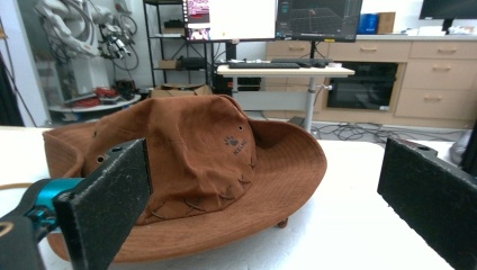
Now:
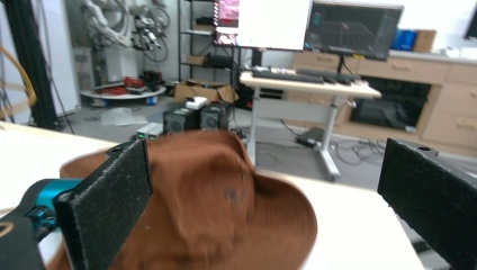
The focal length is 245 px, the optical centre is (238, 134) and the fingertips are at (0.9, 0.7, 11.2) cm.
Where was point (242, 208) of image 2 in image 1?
[245, 154]
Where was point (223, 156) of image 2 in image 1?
[220, 100]
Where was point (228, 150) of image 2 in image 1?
[224, 98]
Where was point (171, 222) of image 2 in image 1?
[177, 159]
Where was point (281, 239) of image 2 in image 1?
[290, 175]
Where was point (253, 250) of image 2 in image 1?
[264, 189]
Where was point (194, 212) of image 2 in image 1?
[197, 155]
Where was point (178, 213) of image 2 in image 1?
[183, 148]
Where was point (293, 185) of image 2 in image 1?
[293, 125]
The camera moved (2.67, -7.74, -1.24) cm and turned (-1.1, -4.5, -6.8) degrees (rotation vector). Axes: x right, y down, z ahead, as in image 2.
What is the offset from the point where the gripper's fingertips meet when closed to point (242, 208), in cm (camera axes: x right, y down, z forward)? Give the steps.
In image 1: (245, 154)
Lens distortion: small
With the camera's turn undone = (245, 154) rotated by (1.1, 4.5, 6.8) degrees = (262, 151)
Parallax in y = 151 - 208 = -57 px
Pixels from centre = 151 - 134 = 17 px
Depth = (focal length * move down - pixels from centre * move ahead) / parallax = (245 * (-7.74) - 17 * (-1.24)) / (-57) = (-1896.3 - (-21.08)) / (-57) = -1875.22 / (-57) = 32.9 cm
Right of the camera = (x - centre x) * depth / focal length = (242 - 238) * 32.9 / 245 = 0.5 cm
Down from the camera = (y - centre y) * depth / focal length = (208 - 134) * 32.9 / 245 = 9.9 cm
Offset = (right, down, depth) - fingertips = (0.5, 9.9, 32.9) - (0.9, 0.7, 11.2) = (-0.4, 9.2, 21.7) cm
Between the fingers? no
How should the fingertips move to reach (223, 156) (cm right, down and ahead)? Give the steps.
In image 1: (220, 100)
Lens distortion: small
With the camera's turn undone = (220, 100) rotated by (1.1, 4.5, 6.8) degrees = (244, 95)
Parallax in y = 95 - 156 = -61 px
Pixels from centre = 95 - 134 = -39 px
Depth = (focal length * move down - pixels from centre * move ahead) / parallax = (245 * (-7.74) - (-39) * (-1.24)) / (-61) = (-1896.3 - 48.36) / (-61) = -1944.66 / (-61) = 31.9 cm
Right of the camera = (x - centre x) * depth / focal length = (223 - 238) * 31.9 / 245 = -2.0 cm
Down from the camera = (y - centre y) * depth / focal length = (156 - 134) * 31.9 / 245 = 2.9 cm
Offset = (right, down, depth) - fingertips = (-2.0, 2.9, 31.9) - (0.9, 0.7, 11.2) = (-2.9, 2.2, 20.7) cm
Between the fingers? no
